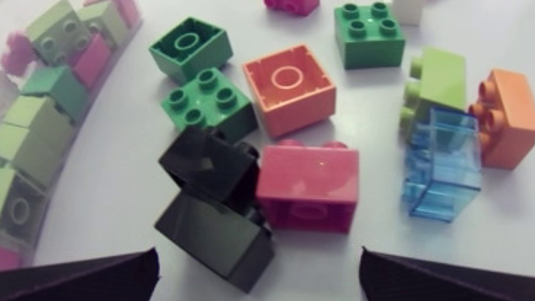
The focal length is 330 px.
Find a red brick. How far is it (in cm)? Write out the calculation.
Position in the image: (307, 185)
Endpoints: (256, 189), (358, 189)
Size in the image = 358 − 256 = 102 px
Physical size ≈ 3.1 cm
Distance from the camera = focal length × physical size / size in the image = 330 × 3.1 / 102 = 10.0 cm
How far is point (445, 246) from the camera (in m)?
0.112
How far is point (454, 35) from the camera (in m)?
0.162
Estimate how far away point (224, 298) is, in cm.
11.9
